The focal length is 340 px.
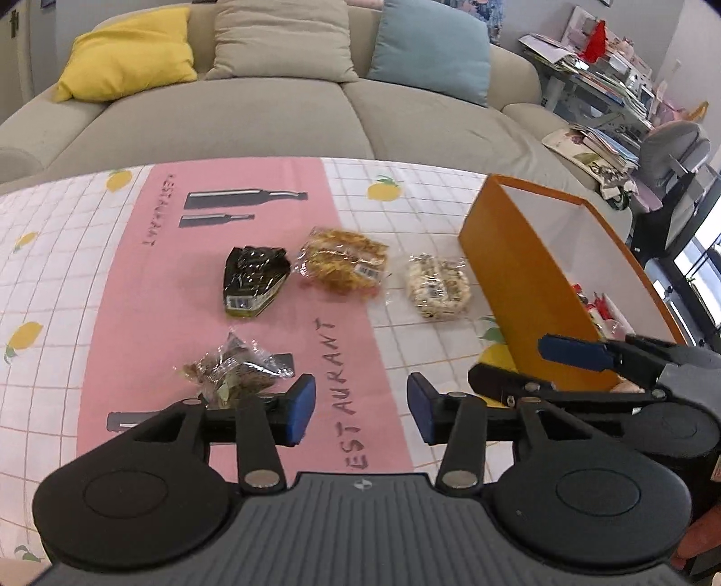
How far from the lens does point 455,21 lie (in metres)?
0.862

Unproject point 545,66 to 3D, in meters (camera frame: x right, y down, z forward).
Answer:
(0.878, -1.132, 1.134)

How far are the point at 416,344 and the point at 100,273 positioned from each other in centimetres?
36.9

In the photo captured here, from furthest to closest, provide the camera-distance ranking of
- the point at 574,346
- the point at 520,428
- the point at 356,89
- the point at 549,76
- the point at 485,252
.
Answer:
the point at 549,76, the point at 356,89, the point at 485,252, the point at 574,346, the point at 520,428

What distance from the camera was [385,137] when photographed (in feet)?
2.198

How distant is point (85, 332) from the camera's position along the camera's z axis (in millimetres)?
257

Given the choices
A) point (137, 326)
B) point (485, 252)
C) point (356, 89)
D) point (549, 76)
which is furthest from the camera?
point (549, 76)

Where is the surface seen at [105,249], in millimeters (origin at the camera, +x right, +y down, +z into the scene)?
(-320, -66, 326)

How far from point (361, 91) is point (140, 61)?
2.143ft

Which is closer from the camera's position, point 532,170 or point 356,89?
point 532,170

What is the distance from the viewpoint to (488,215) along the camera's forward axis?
1.276 feet

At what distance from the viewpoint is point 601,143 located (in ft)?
2.828

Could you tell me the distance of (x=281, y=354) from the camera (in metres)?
0.300

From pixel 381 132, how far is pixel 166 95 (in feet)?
1.852

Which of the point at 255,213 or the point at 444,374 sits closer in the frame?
the point at 444,374

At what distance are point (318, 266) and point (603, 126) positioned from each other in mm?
1542

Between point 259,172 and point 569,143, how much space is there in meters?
1.095

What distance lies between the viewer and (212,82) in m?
0.685

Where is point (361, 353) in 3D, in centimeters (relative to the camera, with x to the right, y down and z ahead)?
(-0.1, 4.9, 31.8)

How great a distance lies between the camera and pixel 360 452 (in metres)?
0.256

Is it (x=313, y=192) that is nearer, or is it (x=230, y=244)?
(x=230, y=244)

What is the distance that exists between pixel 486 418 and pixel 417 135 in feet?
2.408

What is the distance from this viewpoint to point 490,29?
1.015 metres
